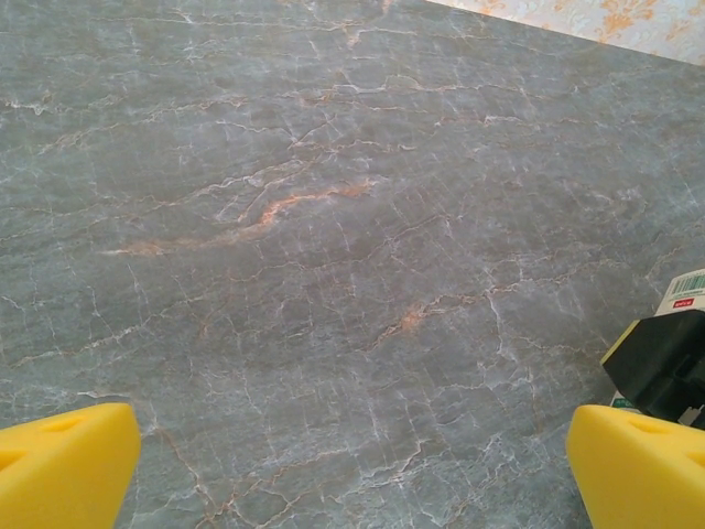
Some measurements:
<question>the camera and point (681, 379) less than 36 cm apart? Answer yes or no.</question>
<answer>Yes.</answer>
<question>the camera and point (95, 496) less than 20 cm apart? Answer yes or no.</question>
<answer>Yes.</answer>
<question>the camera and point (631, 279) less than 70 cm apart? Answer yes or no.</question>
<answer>Yes.</answer>
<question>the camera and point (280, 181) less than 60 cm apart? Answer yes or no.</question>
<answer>Yes.</answer>
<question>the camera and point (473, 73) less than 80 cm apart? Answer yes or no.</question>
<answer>Yes.</answer>
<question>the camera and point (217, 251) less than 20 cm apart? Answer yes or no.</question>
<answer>No.</answer>
